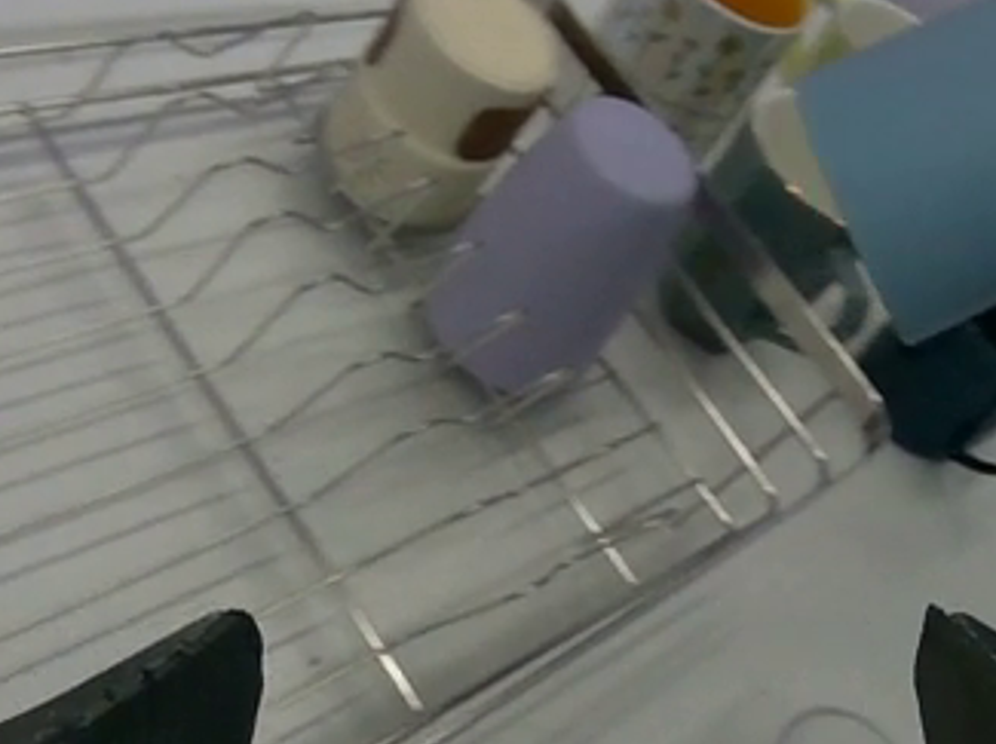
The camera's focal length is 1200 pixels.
<question>If a line-scan sensor read this frame column by column starting from the left edge, which would it capture first, the lavender cup located at (571, 237) or the light blue cup located at (994, 145)?</question>
<answer>the lavender cup</answer>
<question>If the true camera distance of the lavender cup located at (571, 237) were mistakenly recorded as the distance of the light blue cup located at (994, 145), would the recorded value for the light blue cup located at (994, 145) be too high or too low?</question>
<answer>too high</answer>
<question>If the light blue cup located at (994, 145) were moved to exactly where the lavender cup located at (571, 237) is, would it look bigger in the photo?</question>
<answer>no</answer>
